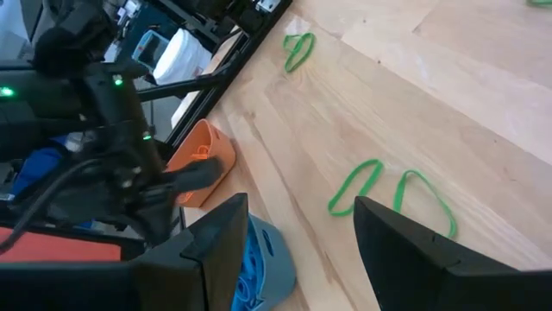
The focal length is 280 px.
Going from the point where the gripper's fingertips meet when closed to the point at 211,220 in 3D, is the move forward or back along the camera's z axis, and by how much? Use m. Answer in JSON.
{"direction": "back", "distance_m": 0.030}

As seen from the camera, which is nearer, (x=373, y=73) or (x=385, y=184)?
(x=385, y=184)

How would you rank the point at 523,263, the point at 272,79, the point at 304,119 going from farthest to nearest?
the point at 272,79 → the point at 304,119 → the point at 523,263

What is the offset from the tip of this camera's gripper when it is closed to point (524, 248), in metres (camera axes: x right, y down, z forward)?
(0.159, 0.043, 0.080)

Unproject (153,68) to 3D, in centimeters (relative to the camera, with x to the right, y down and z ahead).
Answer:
(-104.3, -75.5, 236.8)

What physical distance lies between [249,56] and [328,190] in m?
0.385

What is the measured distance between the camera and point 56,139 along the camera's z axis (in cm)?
24.6

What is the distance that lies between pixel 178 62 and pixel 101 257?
1.626 metres

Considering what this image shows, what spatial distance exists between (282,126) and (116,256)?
2.397m

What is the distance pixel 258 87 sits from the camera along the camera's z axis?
0.523m

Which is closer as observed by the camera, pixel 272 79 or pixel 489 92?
pixel 489 92

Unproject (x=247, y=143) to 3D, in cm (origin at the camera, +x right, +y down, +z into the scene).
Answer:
(-4.9, -2.3, 47.9)

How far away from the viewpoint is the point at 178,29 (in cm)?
237.8

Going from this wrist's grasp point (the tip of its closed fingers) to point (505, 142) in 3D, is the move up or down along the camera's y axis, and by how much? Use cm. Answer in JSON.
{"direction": "up", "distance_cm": 3.0}

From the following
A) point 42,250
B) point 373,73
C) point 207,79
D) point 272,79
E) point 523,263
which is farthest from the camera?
point 42,250

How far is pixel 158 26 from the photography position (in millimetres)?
2328

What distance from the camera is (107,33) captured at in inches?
10.75

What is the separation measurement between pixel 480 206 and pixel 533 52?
13.5 centimetres

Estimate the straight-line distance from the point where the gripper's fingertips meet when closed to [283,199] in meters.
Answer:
0.265

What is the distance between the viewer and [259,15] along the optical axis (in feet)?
1.835

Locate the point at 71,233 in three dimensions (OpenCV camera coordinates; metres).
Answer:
(-1.607, 0.596, 2.164)

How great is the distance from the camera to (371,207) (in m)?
0.093

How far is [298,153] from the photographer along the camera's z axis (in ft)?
1.252

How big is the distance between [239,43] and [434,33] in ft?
1.364

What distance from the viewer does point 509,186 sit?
0.678 feet

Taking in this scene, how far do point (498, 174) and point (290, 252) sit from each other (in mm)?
218

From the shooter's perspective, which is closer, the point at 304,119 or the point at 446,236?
the point at 446,236
